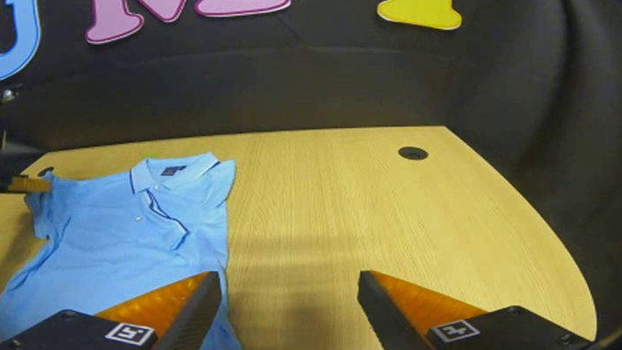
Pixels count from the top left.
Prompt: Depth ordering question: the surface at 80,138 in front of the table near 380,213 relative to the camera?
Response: no

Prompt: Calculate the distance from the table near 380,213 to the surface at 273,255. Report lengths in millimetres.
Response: approx 161 millimetres

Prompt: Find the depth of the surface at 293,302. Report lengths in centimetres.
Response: The camera is 24.1 centimetres from the surface at 293,302.

